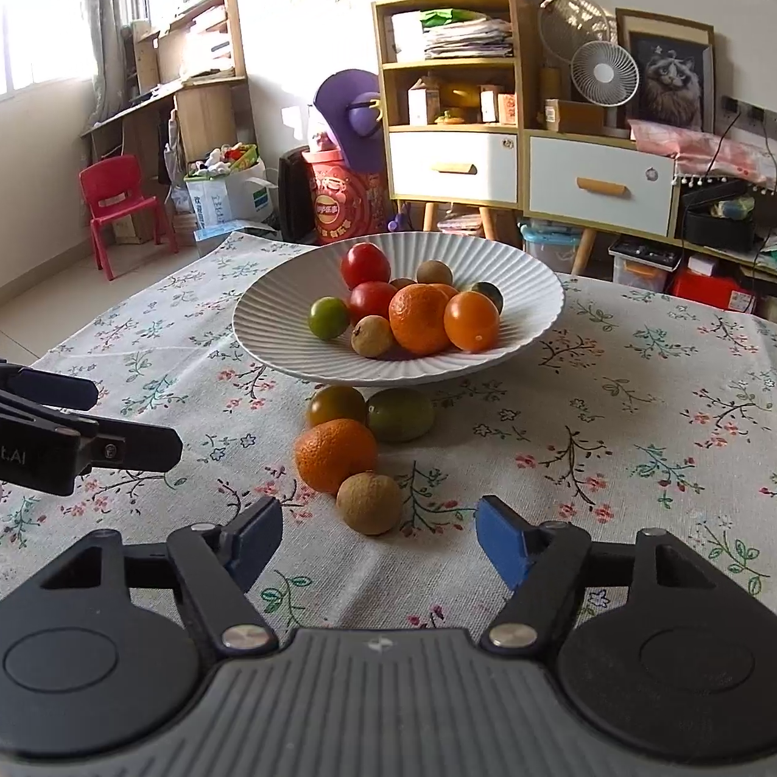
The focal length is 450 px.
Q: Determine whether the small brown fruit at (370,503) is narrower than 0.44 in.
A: no
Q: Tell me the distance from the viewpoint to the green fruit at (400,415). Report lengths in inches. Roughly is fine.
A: 9 in
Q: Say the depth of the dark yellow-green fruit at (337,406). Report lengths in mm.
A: 225 mm
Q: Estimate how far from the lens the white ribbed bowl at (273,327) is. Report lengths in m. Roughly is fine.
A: 0.28 m
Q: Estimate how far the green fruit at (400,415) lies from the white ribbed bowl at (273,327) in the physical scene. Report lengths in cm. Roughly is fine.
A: 11 cm
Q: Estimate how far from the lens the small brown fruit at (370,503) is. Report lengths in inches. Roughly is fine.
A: 7 in
